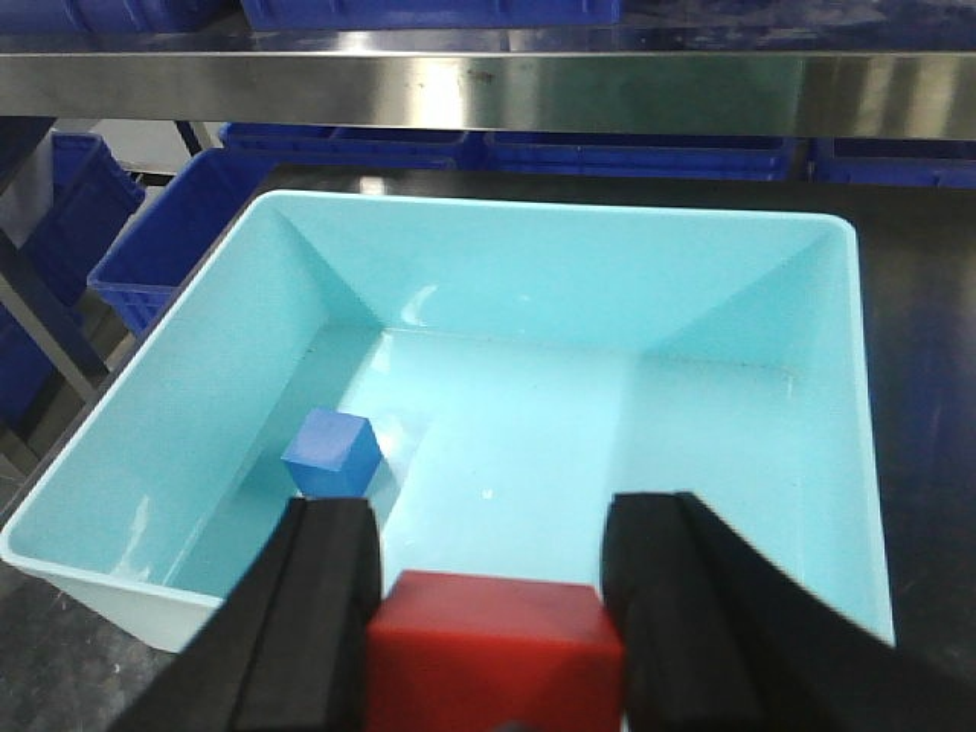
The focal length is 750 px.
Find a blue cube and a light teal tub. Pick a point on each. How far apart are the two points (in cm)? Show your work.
Blue cube: pixel (333, 455), depth ≈ 37.9 cm
Light teal tub: pixel (154, 443), depth ≈ 36.7 cm
Gap across the image ≈ 8.4 cm
Depth gap = 37.9 - 36.7 = 1.2 cm
Straight-line distance = sqrt(gap across the image^2 + depth gap^2) = sqrt(8.4^2 + 1.2^2) = 8.5 cm
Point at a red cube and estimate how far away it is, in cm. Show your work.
Location: (496, 642)
Edges: (368, 651), (621, 651)
Apparent size = 621 - 368 = 253 px
True size ≈ 3.1 cm
Depth = focal length * true size / apparent size = 750 * 3.1 / 253 = 9.2 cm
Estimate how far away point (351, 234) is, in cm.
44.2
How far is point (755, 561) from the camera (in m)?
0.09
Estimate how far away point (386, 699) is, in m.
0.09
